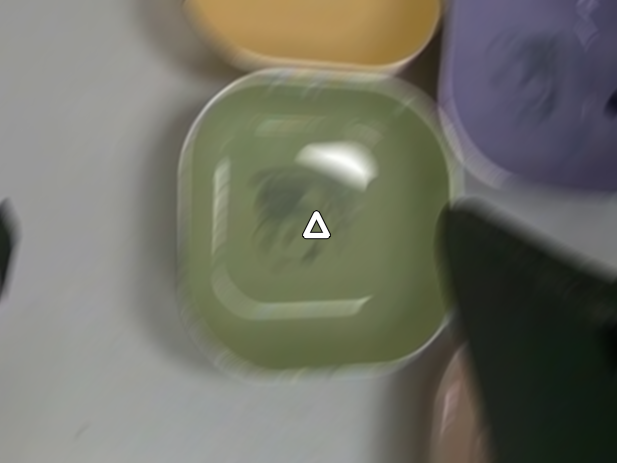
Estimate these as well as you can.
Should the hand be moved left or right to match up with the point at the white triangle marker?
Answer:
right
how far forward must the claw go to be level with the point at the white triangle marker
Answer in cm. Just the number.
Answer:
12.4
